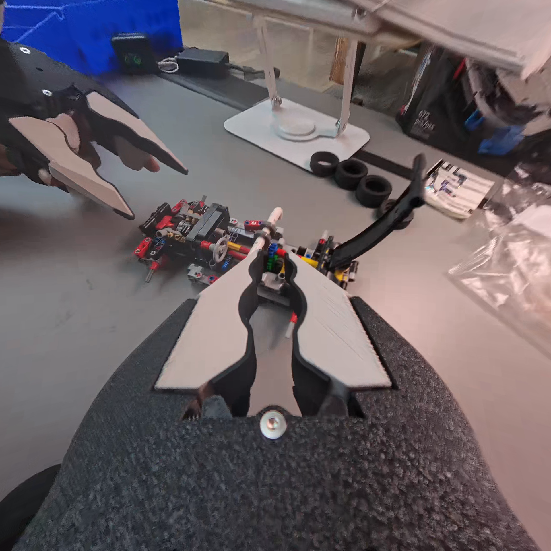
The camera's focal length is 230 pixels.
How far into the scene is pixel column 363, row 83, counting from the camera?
Approximately 2256 mm.
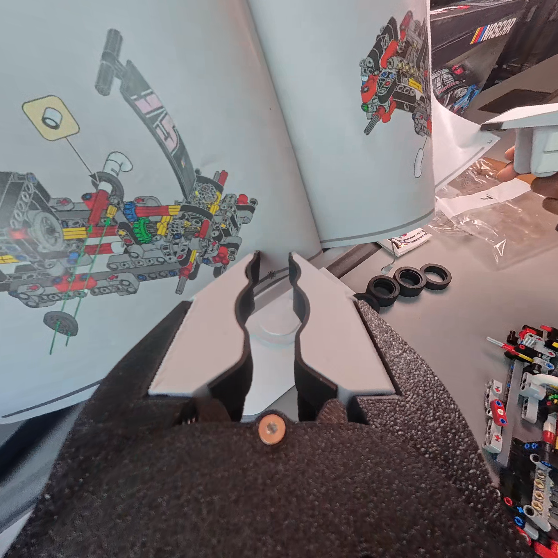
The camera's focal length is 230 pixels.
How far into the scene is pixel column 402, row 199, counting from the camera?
Approximately 162 mm.
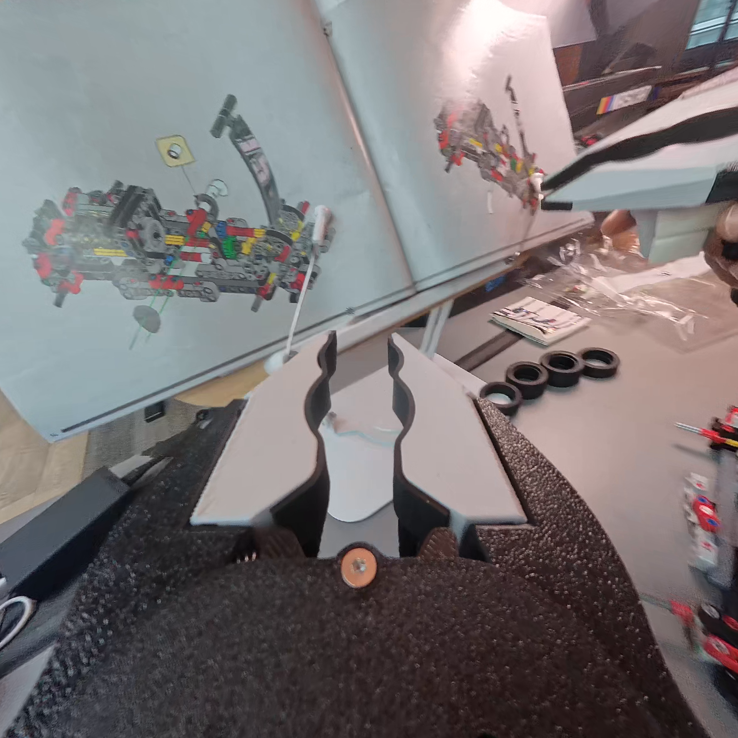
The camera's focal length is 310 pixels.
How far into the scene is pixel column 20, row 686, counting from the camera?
Approximately 221 mm.
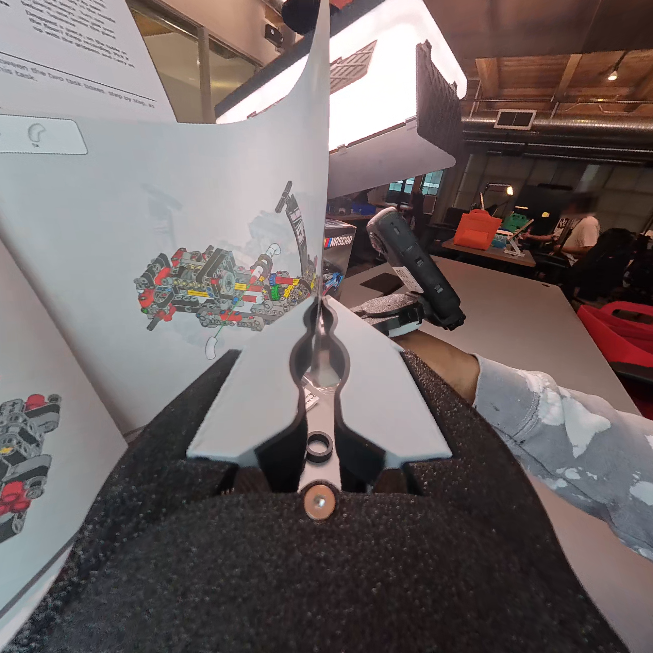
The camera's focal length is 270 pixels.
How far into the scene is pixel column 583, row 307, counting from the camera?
Approximately 1010 mm.
